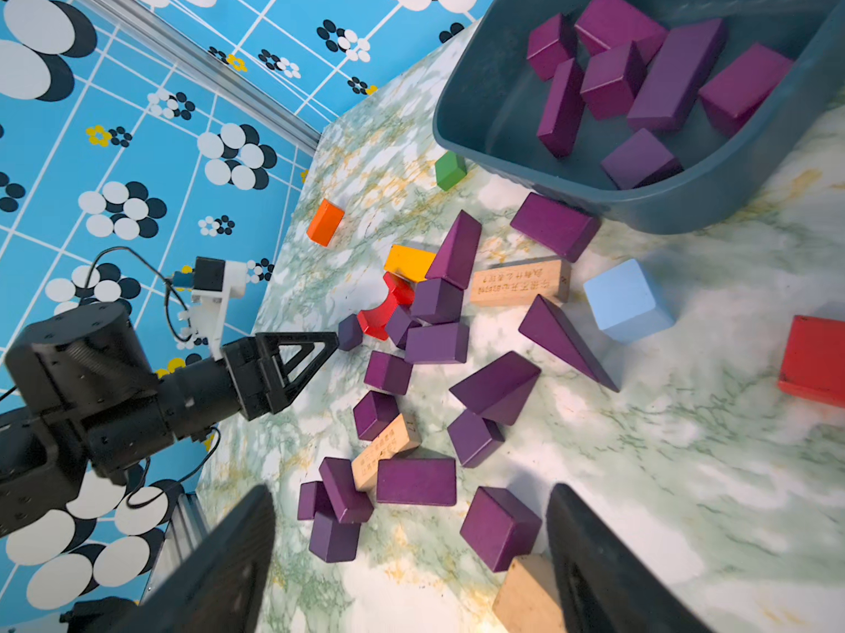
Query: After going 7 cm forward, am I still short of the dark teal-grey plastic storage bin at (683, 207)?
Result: yes
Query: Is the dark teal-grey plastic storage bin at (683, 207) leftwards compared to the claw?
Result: no
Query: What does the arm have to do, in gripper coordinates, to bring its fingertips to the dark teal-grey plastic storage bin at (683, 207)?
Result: right: 13.4 cm, up: 4.2 cm, forward: 11.6 cm
